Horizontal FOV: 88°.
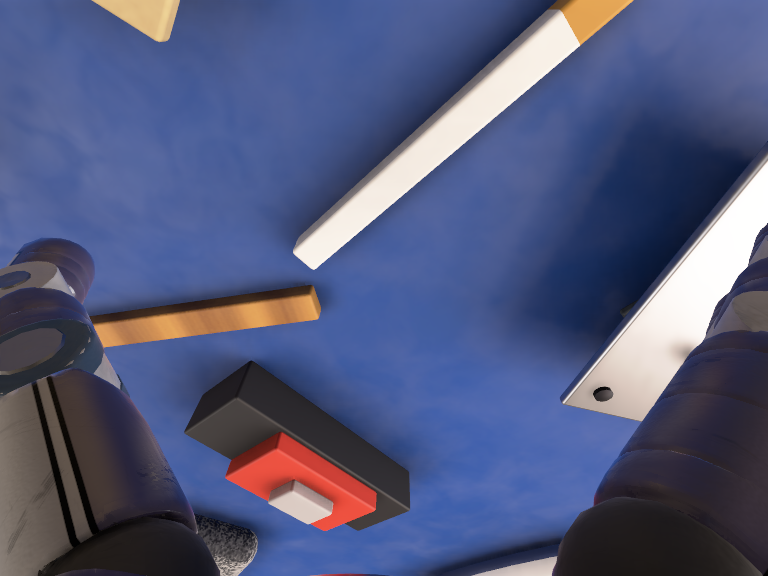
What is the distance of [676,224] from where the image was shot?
217 millimetres

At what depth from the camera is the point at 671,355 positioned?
0.682ft

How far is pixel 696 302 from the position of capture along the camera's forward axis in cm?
18.8

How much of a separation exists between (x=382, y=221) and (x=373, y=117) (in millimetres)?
54

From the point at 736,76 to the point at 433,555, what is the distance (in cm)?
49.4

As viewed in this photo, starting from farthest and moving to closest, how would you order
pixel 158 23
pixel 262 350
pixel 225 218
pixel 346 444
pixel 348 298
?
pixel 346 444, pixel 262 350, pixel 348 298, pixel 225 218, pixel 158 23

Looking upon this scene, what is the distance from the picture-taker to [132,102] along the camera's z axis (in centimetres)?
18.9

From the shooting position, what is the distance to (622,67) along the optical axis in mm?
175

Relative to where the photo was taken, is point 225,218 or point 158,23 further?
point 225,218

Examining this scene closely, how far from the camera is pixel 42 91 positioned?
0.187 meters

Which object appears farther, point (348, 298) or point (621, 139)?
point (348, 298)

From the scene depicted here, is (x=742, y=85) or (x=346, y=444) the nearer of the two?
(x=742, y=85)

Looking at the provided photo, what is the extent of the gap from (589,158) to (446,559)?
1.502 ft

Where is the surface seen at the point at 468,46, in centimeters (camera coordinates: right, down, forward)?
(3.6, -10.4, 17.2)

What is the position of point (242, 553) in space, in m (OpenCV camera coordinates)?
(-0.142, 0.266, 0.401)

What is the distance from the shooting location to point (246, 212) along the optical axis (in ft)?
0.720

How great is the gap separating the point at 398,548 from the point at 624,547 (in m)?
0.487

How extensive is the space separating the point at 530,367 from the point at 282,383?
0.178m

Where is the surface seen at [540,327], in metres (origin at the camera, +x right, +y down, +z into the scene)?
(0.102, 0.026, 0.260)

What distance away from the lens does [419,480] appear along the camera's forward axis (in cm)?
36.7

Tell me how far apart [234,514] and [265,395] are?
22.3 centimetres

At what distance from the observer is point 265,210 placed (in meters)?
0.218

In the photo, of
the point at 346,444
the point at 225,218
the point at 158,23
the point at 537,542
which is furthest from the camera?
the point at 537,542
